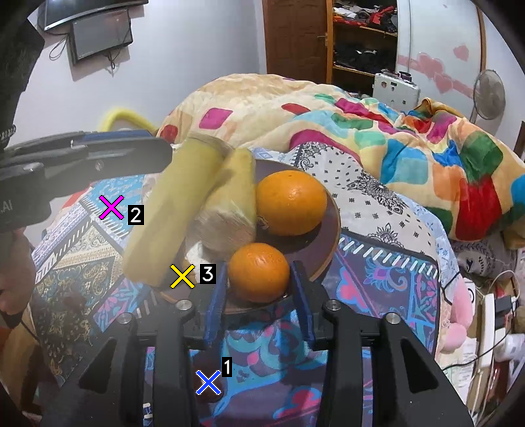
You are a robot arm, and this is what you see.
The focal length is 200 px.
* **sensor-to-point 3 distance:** 0.14 meters
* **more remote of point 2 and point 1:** point 2
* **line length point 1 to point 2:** 0.26 meters
